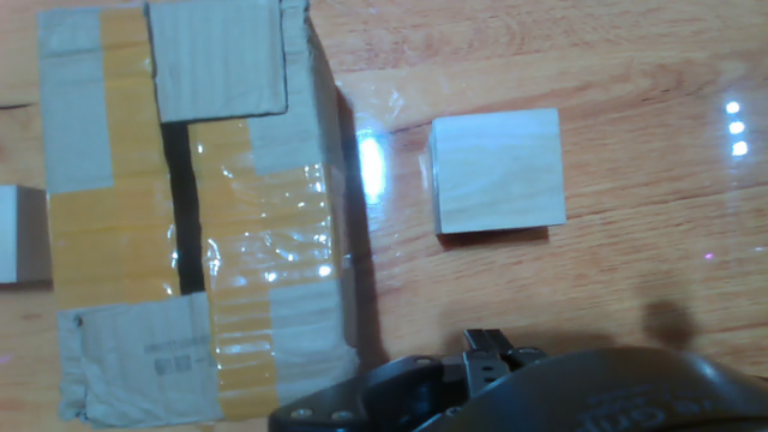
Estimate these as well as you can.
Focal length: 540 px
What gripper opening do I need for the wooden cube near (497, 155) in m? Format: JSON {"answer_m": 0.063}
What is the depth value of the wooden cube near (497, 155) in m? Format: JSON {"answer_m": 0.265}
